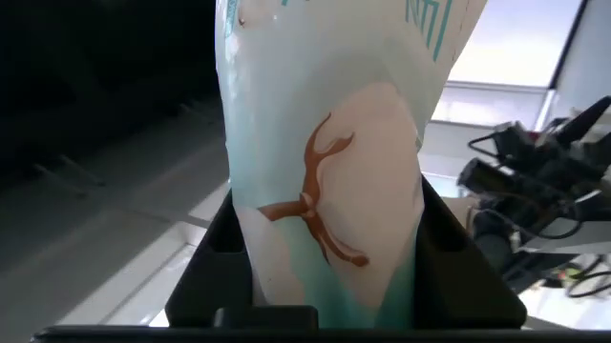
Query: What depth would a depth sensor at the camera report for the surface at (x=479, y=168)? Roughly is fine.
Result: From where the picture was taken, the surface at (x=479, y=168) is about 45 cm away.
